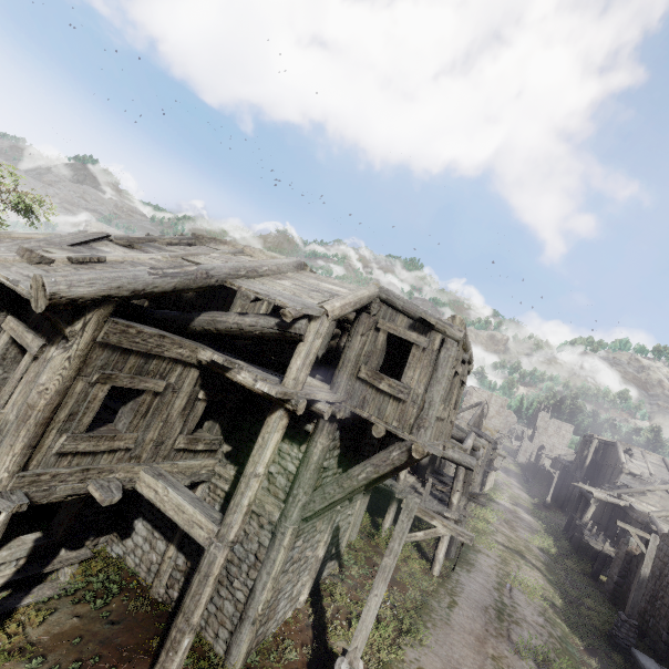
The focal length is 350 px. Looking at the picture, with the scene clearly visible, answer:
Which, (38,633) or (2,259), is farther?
(38,633)

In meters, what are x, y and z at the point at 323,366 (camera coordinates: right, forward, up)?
(-0.47, 16.67, -1.48)

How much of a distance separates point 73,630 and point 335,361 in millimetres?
9860

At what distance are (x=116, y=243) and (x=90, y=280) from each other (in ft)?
17.5

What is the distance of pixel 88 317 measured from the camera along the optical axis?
18.5ft

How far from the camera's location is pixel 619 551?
2092 centimetres

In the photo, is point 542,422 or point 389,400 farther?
point 542,422

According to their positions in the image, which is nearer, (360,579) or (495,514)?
(360,579)

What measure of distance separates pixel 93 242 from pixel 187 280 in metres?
4.34

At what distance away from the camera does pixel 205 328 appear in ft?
25.4

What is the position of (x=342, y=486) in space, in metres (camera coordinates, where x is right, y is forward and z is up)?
(0.20, 8.13, -3.47)

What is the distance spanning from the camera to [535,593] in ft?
52.5

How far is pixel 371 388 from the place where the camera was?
8.53 meters

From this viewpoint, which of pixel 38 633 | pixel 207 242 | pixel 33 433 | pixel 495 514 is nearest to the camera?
pixel 33 433

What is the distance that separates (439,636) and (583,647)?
7.53 m

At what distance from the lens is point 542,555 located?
22400 millimetres

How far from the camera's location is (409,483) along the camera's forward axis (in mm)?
16648

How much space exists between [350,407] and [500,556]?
1681cm

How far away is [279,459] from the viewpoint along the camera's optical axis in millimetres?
8834

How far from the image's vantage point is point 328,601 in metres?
10.7

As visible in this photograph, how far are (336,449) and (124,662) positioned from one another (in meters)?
6.01

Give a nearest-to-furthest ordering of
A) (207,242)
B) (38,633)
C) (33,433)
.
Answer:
1. (33,433)
2. (38,633)
3. (207,242)

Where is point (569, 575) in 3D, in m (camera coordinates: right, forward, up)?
(14.10, 21.14, -14.41)
